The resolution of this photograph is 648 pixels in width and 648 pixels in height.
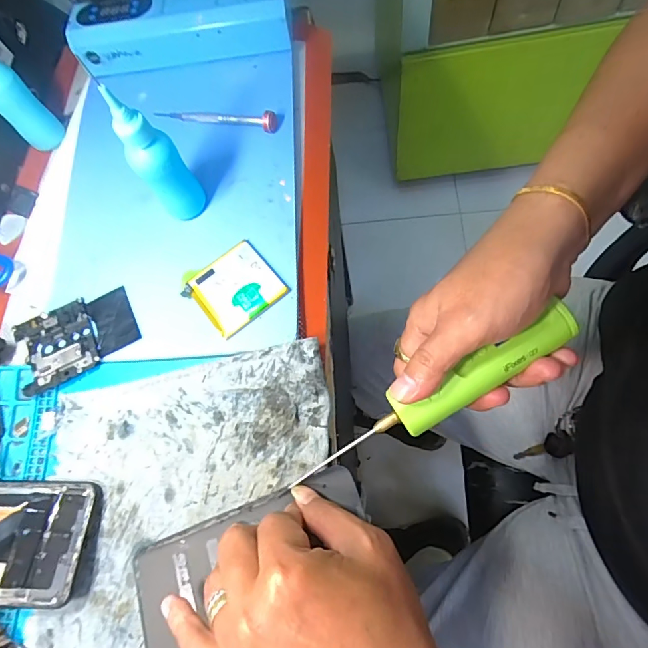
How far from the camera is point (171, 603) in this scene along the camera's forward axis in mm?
246

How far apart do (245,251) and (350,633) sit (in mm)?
256

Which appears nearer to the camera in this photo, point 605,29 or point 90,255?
point 90,255

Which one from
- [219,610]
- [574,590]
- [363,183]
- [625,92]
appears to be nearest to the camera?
[219,610]

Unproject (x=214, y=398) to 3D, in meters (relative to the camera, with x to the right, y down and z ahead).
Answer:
(-0.079, 0.054, 0.306)

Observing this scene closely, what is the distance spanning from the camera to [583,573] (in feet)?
1.40

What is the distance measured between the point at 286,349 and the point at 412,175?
1076 millimetres

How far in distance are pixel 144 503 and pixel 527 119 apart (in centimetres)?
118.3

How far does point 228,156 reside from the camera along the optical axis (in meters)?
0.38

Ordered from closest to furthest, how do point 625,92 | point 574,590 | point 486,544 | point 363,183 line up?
point 625,92, point 574,590, point 486,544, point 363,183

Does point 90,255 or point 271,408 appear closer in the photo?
point 271,408

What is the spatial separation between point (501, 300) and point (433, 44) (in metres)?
0.87

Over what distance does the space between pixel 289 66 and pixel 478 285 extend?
29.7 centimetres

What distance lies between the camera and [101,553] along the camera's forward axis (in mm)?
289

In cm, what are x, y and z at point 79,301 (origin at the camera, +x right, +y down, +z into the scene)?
(-20.0, -1.9, 34.6)

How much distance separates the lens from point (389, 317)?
0.59 m

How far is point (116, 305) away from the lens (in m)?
0.34

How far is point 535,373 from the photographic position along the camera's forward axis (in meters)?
0.26

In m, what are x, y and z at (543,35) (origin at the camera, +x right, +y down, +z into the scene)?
(0.441, -0.582, 0.854)

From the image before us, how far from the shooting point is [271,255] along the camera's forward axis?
1.125ft

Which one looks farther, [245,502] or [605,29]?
[605,29]

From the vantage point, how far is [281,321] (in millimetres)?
320

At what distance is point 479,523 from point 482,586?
0.10 metres
